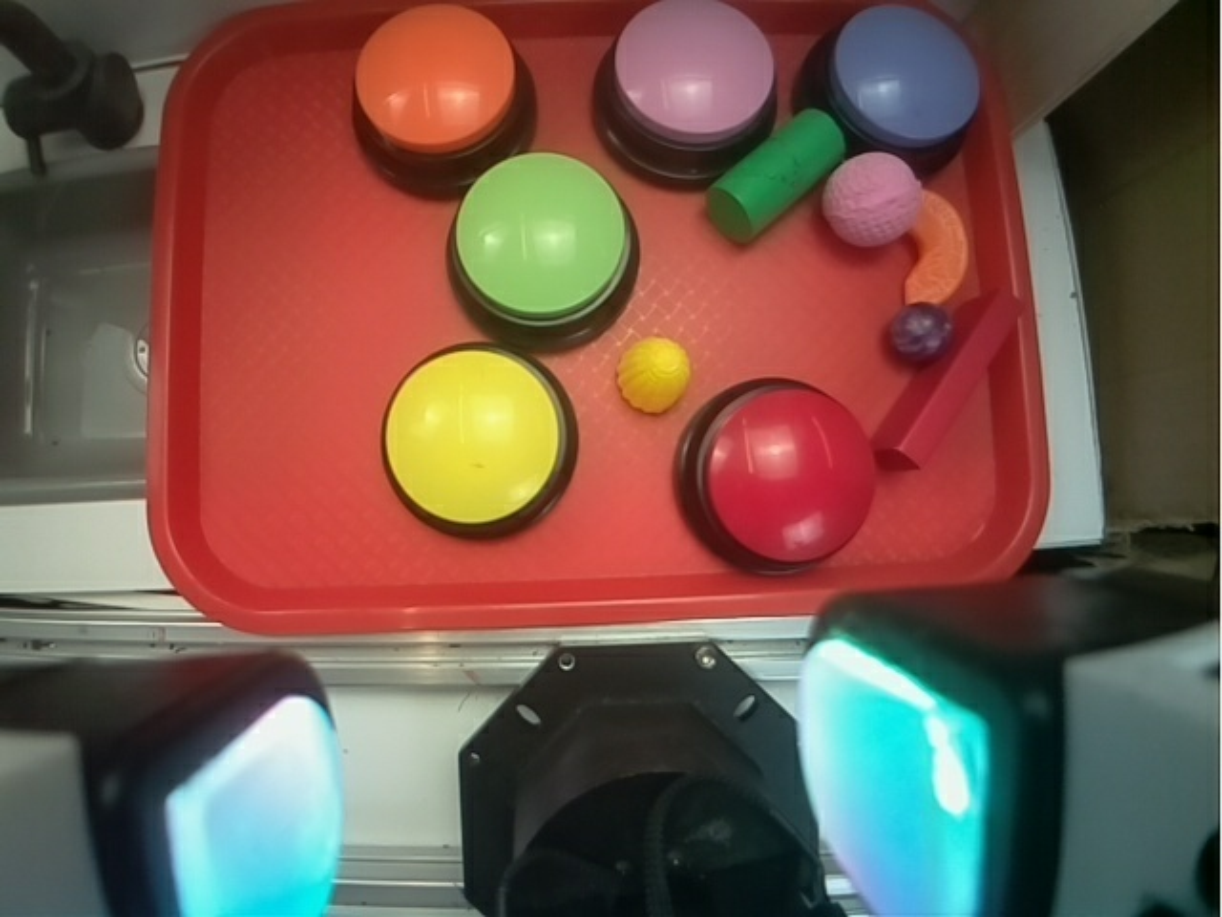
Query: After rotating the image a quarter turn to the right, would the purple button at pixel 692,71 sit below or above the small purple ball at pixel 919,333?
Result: Above.
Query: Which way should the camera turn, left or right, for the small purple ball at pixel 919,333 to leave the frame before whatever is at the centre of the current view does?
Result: Left.
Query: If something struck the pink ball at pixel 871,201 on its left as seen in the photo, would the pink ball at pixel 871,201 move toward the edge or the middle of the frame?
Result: The edge.
